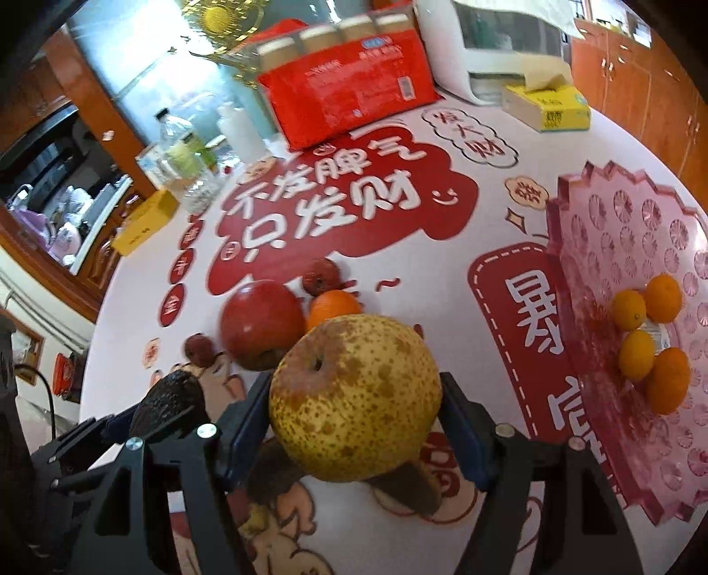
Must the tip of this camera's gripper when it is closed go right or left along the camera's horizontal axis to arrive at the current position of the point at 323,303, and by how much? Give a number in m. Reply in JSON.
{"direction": "left", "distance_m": 0.021}

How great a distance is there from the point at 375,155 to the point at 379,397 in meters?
0.331

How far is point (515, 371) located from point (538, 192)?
0.196 m

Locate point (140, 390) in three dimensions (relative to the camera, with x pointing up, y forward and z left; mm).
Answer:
(-104, 237, 258)

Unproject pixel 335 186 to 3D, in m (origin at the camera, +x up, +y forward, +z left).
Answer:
(0.141, 0.302, 0.023)

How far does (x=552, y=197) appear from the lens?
21.0cm

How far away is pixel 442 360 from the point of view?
0.565ft

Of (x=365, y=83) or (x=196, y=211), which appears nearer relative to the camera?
(x=365, y=83)

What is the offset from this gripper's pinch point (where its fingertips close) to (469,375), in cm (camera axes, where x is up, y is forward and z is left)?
(-1.0, 3.2, -7.4)

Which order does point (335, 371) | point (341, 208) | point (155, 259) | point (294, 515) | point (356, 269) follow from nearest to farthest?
point (335, 371) → point (294, 515) → point (356, 269) → point (341, 208) → point (155, 259)

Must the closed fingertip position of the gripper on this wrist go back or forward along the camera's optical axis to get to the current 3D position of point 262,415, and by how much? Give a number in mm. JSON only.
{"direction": "back", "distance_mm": 37}

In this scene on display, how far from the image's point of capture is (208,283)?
283 millimetres

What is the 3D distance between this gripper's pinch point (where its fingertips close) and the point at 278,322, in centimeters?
6.6

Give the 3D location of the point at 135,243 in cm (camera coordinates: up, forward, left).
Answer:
(13.3, 43.2, 47.7)

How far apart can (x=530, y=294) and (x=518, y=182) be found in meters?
0.144

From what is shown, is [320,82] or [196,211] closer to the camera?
[320,82]

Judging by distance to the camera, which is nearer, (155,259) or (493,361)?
(493,361)

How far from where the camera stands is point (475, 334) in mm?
174

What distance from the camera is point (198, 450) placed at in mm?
60

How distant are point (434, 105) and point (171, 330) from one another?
53.4 centimetres

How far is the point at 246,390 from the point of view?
20.1cm

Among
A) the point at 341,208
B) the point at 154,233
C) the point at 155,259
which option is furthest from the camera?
the point at 154,233

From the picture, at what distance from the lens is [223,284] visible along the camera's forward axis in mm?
273

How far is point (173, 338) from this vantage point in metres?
0.258

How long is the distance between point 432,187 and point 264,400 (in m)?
0.255

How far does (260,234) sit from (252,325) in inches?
6.77

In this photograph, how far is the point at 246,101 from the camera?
43.6 centimetres
